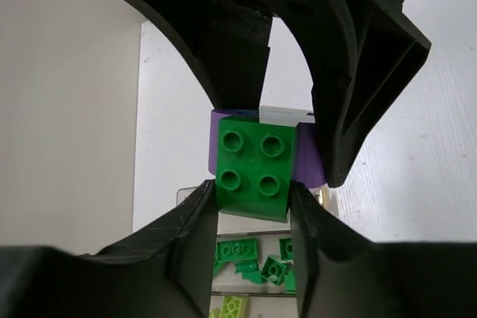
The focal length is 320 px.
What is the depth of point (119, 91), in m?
0.67
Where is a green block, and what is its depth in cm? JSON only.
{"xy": [255, 161], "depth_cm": 13.2}
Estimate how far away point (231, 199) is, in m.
0.14
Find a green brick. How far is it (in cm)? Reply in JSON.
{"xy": [233, 307], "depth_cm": 47.3}
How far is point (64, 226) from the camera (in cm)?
50.8
